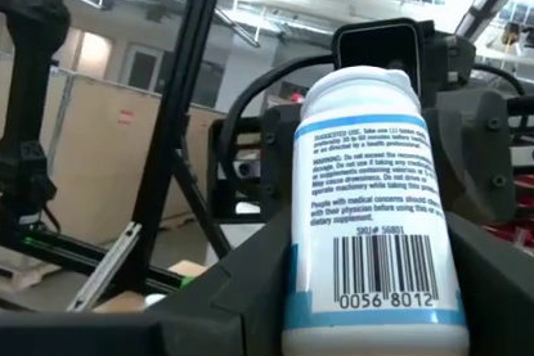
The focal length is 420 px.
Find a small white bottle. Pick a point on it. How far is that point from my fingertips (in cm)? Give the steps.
Where the fingertips would meet: at (363, 227), depth ≈ 10.9 cm
Small white bottle: at (375, 332), depth ≈ 7.4 cm
Ahead = object depth - fingertip depth = 7.4 - 10.9 = -3.5 cm
Right of the fingertips ≈ -0.1 cm
Down from the fingertips ≈ 1.3 cm
Straight-line distance = √(ahead² + right² + down²) = √((-3.5)² + (-0.1)² + 1.3²) = 3.7 cm
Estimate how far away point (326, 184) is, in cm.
9.4
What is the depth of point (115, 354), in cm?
3.5
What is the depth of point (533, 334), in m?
0.062
